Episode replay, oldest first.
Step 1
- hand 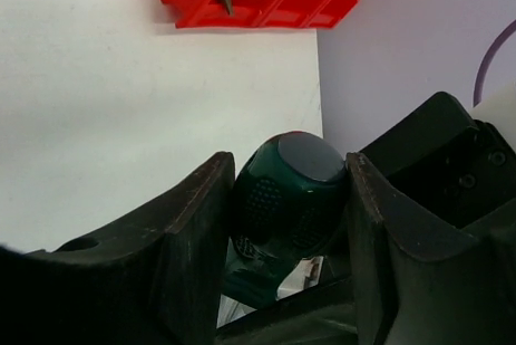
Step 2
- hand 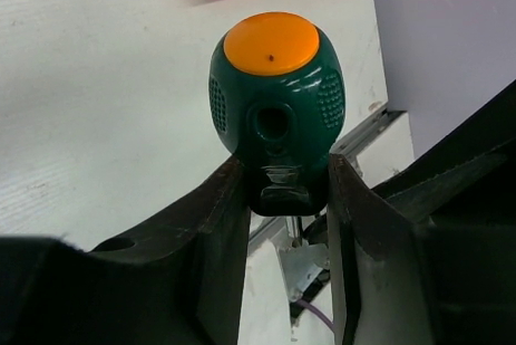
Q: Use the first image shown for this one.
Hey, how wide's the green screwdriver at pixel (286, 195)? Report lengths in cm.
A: 3.3
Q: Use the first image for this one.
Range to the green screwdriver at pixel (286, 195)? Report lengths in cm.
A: 12.4
